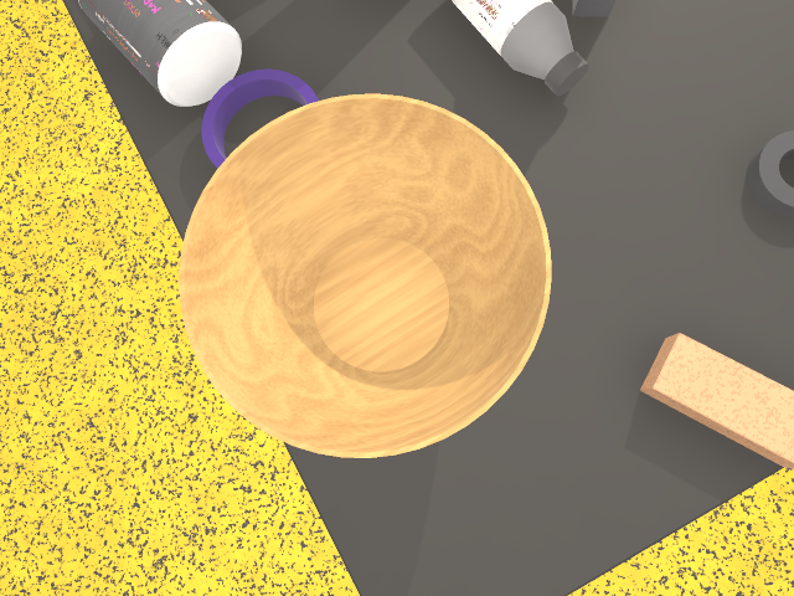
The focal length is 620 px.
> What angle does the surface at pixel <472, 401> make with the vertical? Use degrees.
17
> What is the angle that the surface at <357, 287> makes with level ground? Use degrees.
0
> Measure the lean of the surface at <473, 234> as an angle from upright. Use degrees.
27
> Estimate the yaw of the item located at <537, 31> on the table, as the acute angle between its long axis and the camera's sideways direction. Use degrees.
54
